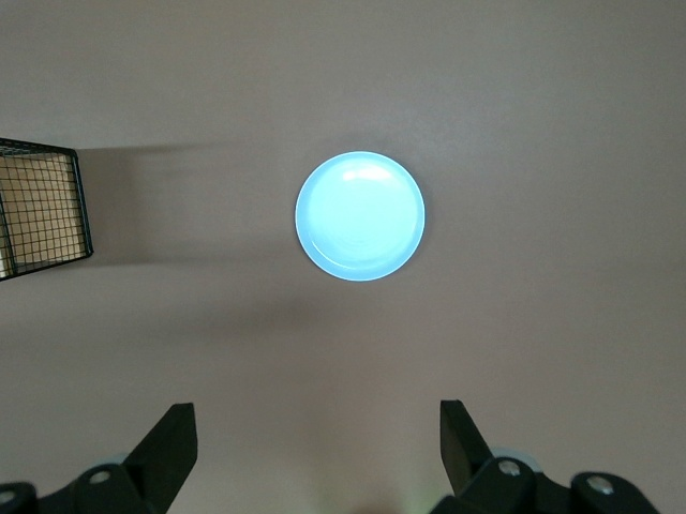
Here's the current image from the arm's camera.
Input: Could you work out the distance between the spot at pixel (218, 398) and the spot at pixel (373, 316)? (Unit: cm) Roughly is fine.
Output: 28
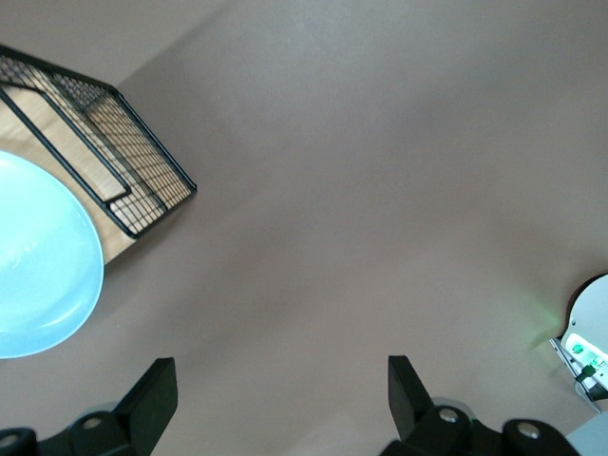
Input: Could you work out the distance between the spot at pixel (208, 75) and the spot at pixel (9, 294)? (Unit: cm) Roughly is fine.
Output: 31
